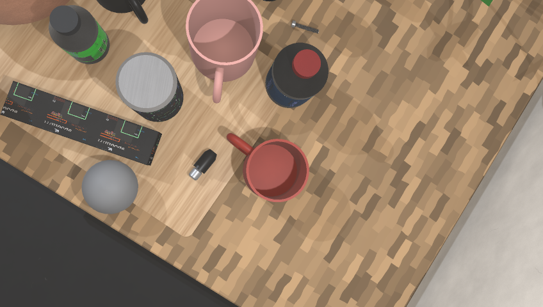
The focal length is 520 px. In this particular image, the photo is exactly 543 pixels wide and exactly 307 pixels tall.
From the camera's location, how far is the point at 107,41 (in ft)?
2.19

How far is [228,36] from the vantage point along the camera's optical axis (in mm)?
695

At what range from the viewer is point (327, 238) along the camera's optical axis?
705mm

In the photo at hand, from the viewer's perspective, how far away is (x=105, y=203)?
61.5 centimetres

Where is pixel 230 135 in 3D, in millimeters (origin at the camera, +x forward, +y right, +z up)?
(636, -50, 22)

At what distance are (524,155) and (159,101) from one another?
1.600 feet

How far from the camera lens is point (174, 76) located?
570mm

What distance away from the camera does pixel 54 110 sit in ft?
2.08

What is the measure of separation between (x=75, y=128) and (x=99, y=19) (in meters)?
0.15

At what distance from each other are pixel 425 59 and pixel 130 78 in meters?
0.41

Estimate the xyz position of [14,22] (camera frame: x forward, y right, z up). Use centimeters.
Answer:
(65.7, -32.3, 16.6)

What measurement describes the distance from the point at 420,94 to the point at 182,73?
327mm

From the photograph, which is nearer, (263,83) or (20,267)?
(263,83)

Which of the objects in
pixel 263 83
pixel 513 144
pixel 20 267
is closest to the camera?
pixel 263 83

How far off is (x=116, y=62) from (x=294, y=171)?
27.4cm

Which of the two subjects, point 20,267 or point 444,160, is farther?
point 20,267

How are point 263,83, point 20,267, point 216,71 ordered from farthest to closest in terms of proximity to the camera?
point 20,267
point 263,83
point 216,71

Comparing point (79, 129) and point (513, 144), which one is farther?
point (513, 144)

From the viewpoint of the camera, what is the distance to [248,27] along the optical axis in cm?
67.8

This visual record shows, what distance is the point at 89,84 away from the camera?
0.68 m

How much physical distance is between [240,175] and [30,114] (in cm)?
26.9

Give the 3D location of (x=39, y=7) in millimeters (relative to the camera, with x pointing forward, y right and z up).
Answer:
(637, -283, 178)

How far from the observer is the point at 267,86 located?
26.78 inches
